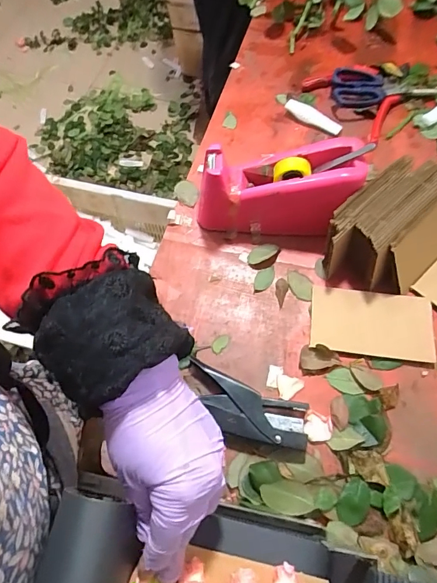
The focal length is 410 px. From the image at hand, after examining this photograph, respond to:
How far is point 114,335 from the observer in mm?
248

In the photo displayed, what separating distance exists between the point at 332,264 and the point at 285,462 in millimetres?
227

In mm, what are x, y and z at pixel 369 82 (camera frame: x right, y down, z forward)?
(227, -314, 609)

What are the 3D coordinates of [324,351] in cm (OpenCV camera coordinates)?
(12.1, 6.8, 46.8)

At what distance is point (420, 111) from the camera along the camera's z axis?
0.607 m

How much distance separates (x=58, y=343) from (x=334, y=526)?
30.6cm

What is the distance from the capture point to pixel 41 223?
0.268m

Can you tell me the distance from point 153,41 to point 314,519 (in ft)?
6.804

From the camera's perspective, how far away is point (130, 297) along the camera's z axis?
0.260 m

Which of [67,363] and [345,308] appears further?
[345,308]

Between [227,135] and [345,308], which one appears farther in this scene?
[227,135]

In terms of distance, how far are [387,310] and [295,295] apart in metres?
0.107

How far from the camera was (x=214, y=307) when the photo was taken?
504 mm

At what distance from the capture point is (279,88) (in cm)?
66.0

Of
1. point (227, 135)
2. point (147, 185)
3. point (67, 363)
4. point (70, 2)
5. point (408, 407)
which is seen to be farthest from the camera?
point (70, 2)

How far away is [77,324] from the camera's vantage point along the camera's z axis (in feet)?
0.820

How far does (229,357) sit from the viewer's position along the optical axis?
18.74 inches

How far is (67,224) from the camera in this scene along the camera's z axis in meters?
0.276

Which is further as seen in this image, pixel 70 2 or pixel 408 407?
pixel 70 2

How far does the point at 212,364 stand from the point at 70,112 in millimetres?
1651

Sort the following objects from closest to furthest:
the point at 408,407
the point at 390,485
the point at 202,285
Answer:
the point at 390,485
the point at 408,407
the point at 202,285

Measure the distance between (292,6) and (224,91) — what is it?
21.3cm

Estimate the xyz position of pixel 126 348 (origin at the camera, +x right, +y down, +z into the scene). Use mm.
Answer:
(-56, 34, 249)
